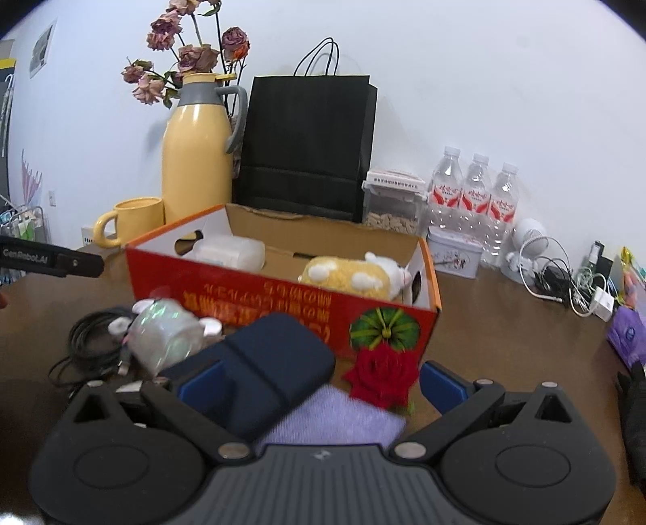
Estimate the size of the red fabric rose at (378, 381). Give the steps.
Physical span ≈ 4.6 cm
Opposite edges: (370, 403), (391, 347)
Apparent span = √((391 - 370)² + (403 - 347)²) = 60 px
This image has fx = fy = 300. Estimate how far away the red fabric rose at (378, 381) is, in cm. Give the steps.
Depth = focal length × physical span / apparent span = 300 × 4.6 / 60 = 23.0 cm
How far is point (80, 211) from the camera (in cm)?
97.8
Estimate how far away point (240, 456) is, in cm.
5.4
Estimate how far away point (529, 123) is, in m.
0.44
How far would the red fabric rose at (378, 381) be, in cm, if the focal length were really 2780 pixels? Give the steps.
Depth = focal length × physical span / apparent span = 2780 × 4.6 / 60 = 213.1 cm
